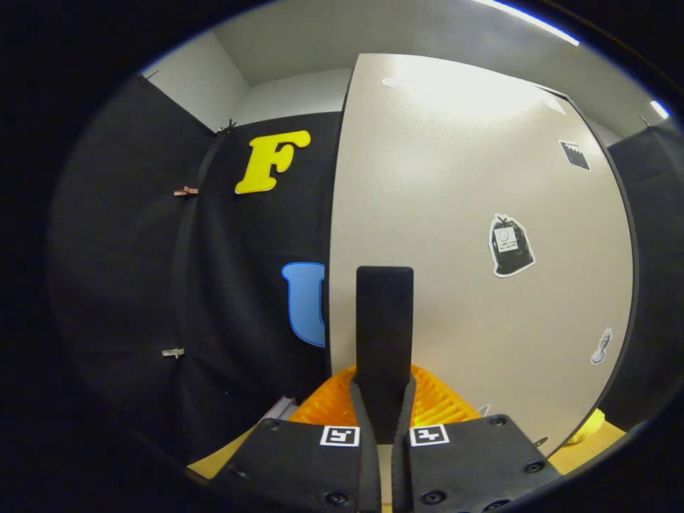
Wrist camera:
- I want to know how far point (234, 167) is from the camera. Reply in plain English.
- From the viewpoint of this photo, point (234, 167) is 0.792 m away.
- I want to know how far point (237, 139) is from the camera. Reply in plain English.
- From the viewpoint of this photo, point (237, 139) is 0.814 m away.
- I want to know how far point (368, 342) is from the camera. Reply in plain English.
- From the viewpoint of this photo, point (368, 342) is 0.117 m away.
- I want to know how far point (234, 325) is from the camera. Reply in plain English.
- From the viewpoint of this photo, point (234, 325) is 0.702 m away.
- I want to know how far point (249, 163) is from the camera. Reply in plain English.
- From the viewpoint of this photo, point (249, 163) is 0.777 m away.
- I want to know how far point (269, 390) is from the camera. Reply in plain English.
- From the viewpoint of this photo, point (269, 390) is 0.663 m away.
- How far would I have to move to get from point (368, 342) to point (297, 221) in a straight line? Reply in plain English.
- Going straight from point (368, 342) to point (297, 221) covers 0.644 m.
